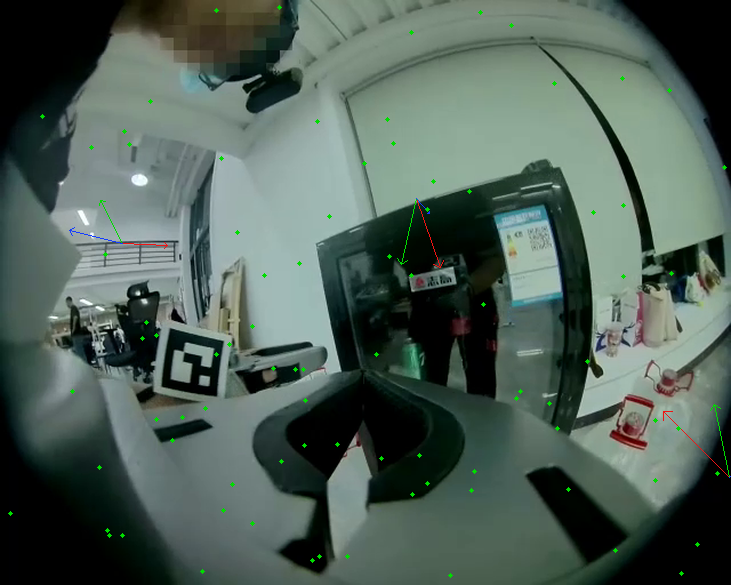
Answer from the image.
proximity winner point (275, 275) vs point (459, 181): point (459, 181)
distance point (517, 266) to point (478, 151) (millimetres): 1012
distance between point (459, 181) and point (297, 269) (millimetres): 1134
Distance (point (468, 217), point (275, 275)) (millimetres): 1344
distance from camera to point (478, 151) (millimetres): 698
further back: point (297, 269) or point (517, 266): point (297, 269)
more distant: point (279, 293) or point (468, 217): point (279, 293)
